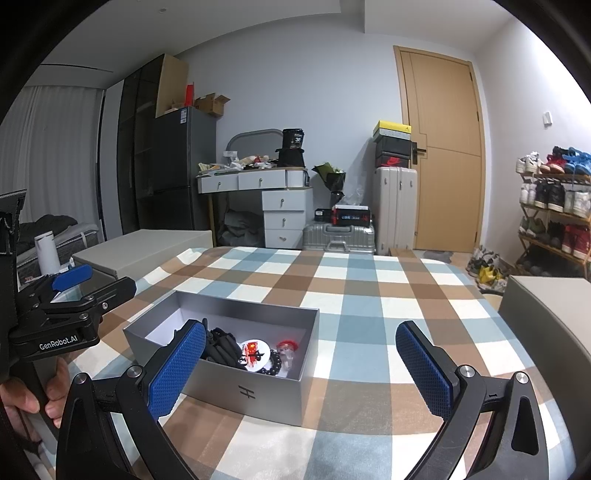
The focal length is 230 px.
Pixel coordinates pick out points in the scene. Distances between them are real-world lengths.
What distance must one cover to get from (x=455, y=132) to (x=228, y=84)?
94.21 inches

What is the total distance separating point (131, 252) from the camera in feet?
1.553

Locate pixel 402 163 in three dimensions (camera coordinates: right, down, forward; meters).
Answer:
(0.750, -0.698, 1.490)

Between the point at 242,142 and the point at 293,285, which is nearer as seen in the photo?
the point at 293,285

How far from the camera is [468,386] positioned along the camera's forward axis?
0.167 ft

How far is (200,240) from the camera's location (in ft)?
2.052

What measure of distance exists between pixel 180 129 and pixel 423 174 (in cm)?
227.5

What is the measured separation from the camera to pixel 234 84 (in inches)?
72.68

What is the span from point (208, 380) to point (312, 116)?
220.3 centimetres

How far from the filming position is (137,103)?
165.9 cm

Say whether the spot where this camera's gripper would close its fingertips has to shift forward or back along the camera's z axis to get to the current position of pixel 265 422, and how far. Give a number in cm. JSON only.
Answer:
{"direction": "forward", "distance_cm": 2.5}

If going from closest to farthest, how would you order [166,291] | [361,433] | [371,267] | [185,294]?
[361,433], [185,294], [166,291], [371,267]

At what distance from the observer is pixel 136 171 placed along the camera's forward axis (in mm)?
1902

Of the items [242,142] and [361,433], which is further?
[242,142]

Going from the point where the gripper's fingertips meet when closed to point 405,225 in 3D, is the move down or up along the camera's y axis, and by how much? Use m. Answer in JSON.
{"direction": "up", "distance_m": 0.257}

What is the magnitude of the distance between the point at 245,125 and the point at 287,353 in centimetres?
232.3

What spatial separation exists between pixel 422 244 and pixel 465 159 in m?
0.992

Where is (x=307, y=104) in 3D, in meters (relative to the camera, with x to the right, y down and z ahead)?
(0.055, -1.434, 1.807)

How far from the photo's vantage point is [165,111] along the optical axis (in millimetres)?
1742

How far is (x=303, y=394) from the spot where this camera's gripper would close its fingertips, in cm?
7.3

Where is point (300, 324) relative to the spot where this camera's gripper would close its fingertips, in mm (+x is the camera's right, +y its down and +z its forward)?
(-3, 35, 99)

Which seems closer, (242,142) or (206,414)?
(206,414)

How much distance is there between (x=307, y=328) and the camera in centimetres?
22.7

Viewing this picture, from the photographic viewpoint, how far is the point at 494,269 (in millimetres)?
1159

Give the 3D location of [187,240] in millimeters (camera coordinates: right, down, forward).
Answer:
(-318, -42, 575)

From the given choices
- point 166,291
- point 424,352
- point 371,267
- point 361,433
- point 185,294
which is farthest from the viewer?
point 371,267

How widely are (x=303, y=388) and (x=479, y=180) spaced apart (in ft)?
8.161
